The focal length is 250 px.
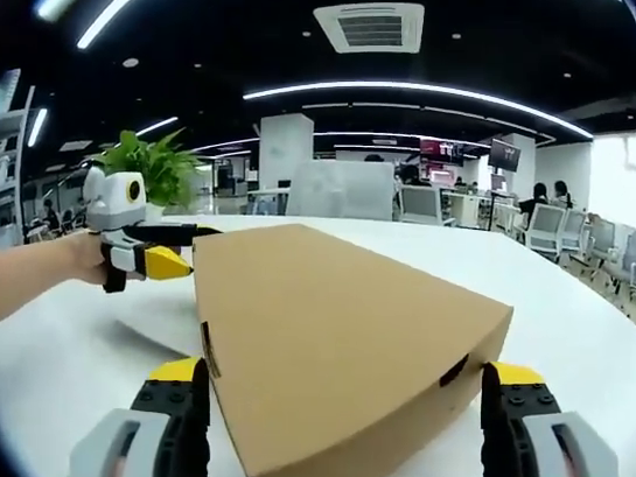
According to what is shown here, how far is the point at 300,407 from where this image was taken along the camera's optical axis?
63mm

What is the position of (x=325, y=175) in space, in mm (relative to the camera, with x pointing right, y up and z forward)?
(29, 276, 1055)

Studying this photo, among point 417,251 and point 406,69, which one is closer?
point 417,251

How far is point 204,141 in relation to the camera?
4.92 metres

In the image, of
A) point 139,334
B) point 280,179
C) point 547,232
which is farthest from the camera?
point 280,179

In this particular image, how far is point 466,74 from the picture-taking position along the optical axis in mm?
2401

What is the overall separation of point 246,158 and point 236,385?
562.4 cm

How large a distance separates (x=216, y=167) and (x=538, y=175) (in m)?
7.63

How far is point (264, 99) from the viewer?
4194 mm

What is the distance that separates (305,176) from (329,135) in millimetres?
5023

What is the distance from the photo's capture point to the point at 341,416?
0.194 ft

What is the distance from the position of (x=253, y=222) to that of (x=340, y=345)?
0.85 m

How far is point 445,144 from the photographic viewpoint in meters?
2.82

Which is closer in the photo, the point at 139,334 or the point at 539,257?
the point at 139,334

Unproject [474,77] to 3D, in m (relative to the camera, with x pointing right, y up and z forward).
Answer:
(2.161, 2.385, 2.426)

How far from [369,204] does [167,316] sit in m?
0.86

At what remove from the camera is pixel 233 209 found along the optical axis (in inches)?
200.80

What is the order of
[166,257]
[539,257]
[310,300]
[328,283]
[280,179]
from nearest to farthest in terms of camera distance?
[310,300], [328,283], [166,257], [539,257], [280,179]

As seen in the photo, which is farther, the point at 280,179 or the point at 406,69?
the point at 280,179

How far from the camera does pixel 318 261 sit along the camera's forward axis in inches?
7.66

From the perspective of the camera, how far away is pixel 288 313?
0.12 m

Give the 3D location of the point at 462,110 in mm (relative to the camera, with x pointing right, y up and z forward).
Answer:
(2884, 2709, 3904)

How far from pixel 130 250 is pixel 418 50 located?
3016 mm
